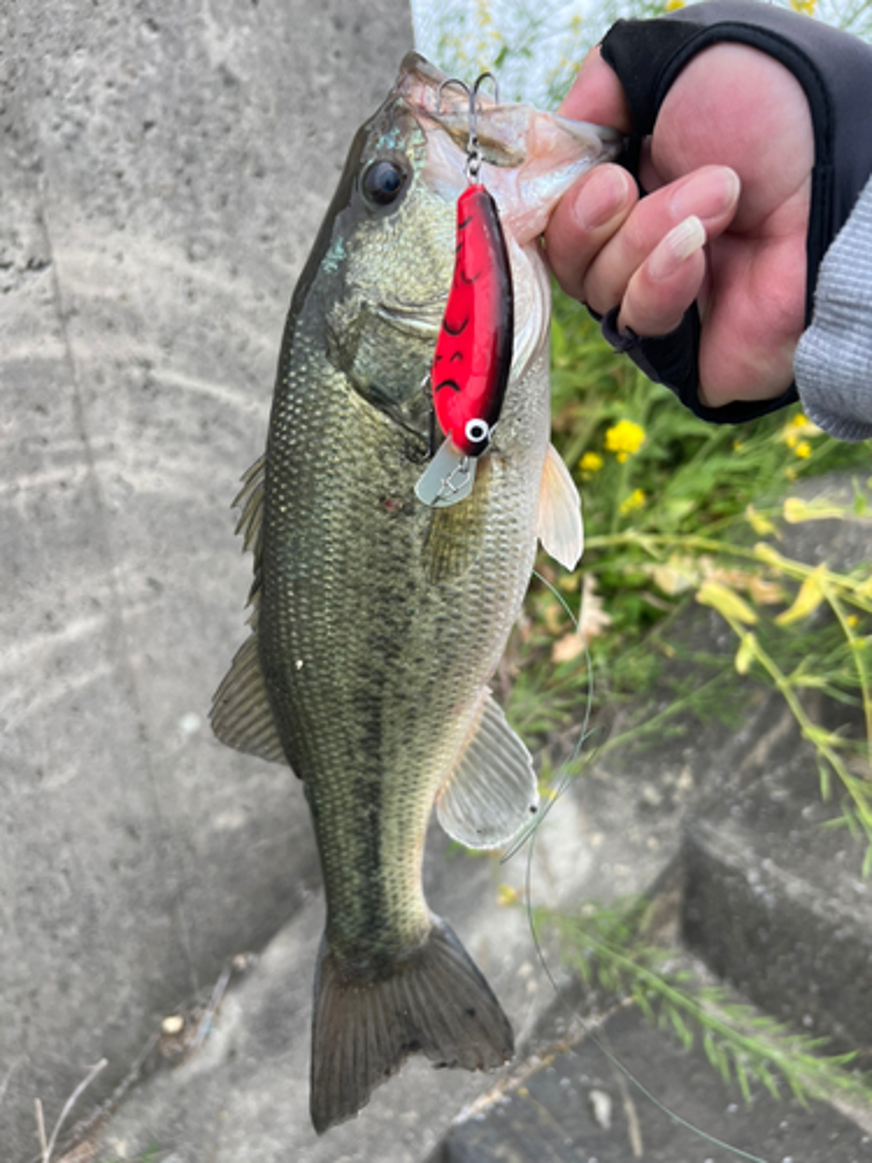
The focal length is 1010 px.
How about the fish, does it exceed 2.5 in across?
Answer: Yes
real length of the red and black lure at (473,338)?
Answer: 3.8 in
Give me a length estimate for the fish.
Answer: 11.9 in
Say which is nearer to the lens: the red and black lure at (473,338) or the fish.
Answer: The red and black lure
